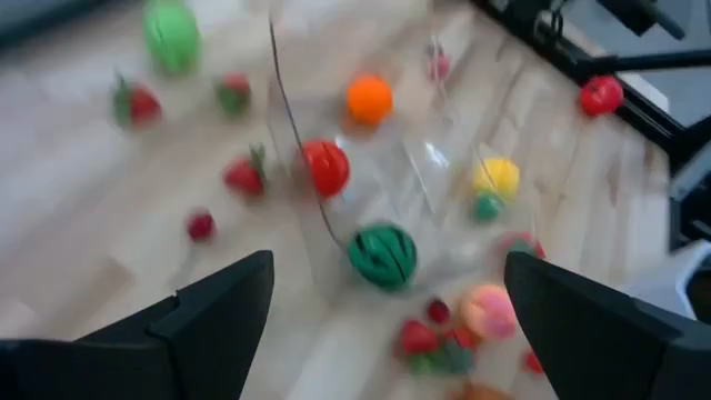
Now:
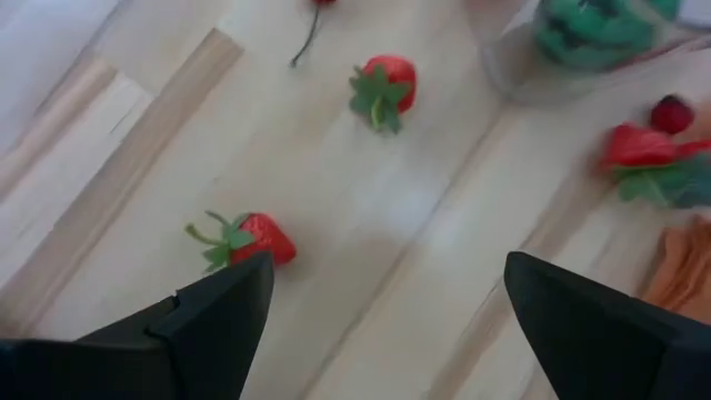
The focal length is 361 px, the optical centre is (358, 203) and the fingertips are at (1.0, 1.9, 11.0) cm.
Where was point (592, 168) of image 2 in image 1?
[394, 350]
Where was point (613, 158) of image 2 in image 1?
[403, 343]
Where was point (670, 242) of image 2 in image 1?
out of view
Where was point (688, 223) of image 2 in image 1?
[461, 387]
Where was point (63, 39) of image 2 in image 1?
out of view
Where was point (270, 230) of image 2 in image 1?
out of view
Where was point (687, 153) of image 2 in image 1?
[444, 341]
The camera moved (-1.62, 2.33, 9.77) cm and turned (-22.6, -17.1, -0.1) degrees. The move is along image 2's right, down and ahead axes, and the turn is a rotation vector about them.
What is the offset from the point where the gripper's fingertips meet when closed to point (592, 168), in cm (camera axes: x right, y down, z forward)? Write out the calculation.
Match in image 1: (394, 350)
Lens distortion: small
Without the rotation = (394, 350) rotated by (22.6, 17.1, 0.1) degrees = (503, 204)
Parallax in x = 503 - 592 = -89 px
Pixels from centre = 503 - 358 = 145 px
Depth = (focal length * move right - pixels from centre * move ahead) / parallax = (361 * (-1.62) - 145 * 9.77) / (-89) = (-584.82 - 1416.65) / (-89) = -2001.47 / (-89) = 22.5 cm
Right of the camera ≈ 14.8 cm
Down from the camera ≈ -2.2 cm
Offset = (right, down, depth) - fingertips = (14.8, -2.2, 22.5) - (1.0, 1.9, 11.0) = (13.8, -4.1, 11.5) cm
Between the fingers? no
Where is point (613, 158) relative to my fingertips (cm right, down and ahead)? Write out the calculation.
Match in image 1: (403, 343)
Lens distortion: small
Without the rotation = (403, 343) rotated by (22.6, 17.1, 0.1) degrees = (514, 198)
Parallax in x = 514 - 613 = -99 px
Pixels from centre = 514 - 358 = 156 px
Depth = (focal length * move right - pixels from centre * move ahead) / parallax = (361 * (-1.62) - 156 * 9.77) / (-99) = (-584.82 - 1524.12) / (-99) = -2108.94 / (-99) = 21.3 cm
Right of the camera ≈ 15.3 cm
Down from the camera ≈ -2.7 cm
Offset = (right, down, depth) - fingertips = (15.3, -2.7, 21.3) - (1.0, 1.9, 11.0) = (14.3, -4.6, 10.3) cm
Between the fingers? no
